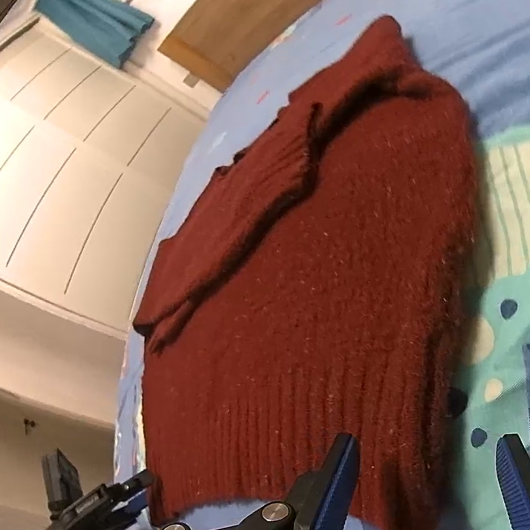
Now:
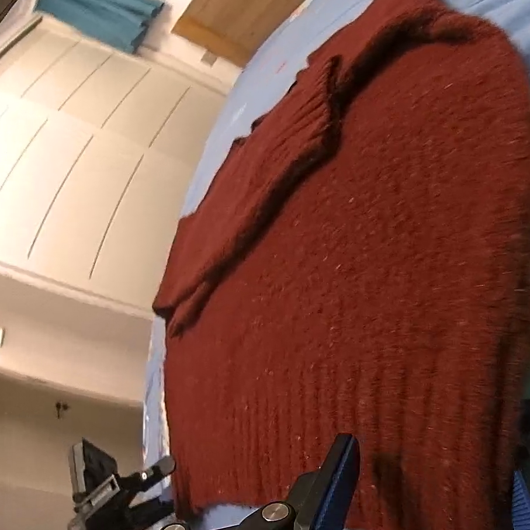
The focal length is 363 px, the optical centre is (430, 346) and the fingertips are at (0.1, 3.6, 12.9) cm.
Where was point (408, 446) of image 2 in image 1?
[365, 427]
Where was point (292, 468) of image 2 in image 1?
[270, 458]
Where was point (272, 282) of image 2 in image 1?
[254, 302]
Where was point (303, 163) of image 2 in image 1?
[285, 200]
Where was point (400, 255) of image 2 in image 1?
[363, 279]
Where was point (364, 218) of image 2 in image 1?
[335, 249]
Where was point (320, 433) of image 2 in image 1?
[295, 425]
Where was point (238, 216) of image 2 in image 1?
[224, 242]
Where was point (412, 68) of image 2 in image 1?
[380, 120]
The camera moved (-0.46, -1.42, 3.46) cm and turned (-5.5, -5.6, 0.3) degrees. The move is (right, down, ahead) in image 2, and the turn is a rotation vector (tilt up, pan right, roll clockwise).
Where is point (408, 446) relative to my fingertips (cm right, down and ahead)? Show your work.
Same point in image 1: (365, 427)
Lens distortion: small
Without the rotation = (365, 427) rotated by (5.5, 5.6, -0.3) degrees = (402, 391)
Disparity in y = 391 - 446 = -55 px
Pixels from centre = 391 - 346 = 45 px
Depth = (focal length · move down - pixels from centre · move ahead) / disparity = (363 · (-1.42) - 45 · 3.46) / (-55) = (-515.46 - 155.7) / (-55) = -671.16 / (-55) = 12.2 cm
Right of the camera ≈ -0.8 cm
Down from the camera ≈ 3.5 cm
From the fingertips = (right, down, depth) - fingertips = (-0.8, 3.5, 12.2) - (0.1, 3.6, 12.9) = (-0.9, -0.1, -0.7) cm
Between the fingers? yes
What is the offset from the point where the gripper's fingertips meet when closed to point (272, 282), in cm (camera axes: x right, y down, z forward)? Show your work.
Same point in image 1: (254, 302)
Lens distortion: too large to triangulate
Depth ≈ 20.7 cm
Right of the camera ≈ -9.8 cm
Down from the camera ≈ -4.0 cm
From the fingertips = (right, down, depth) - fingertips = (-9.8, -4.0, 20.7) - (0.1, 3.6, 12.9) = (-9.9, -7.6, 7.8) cm
Between the fingers? no
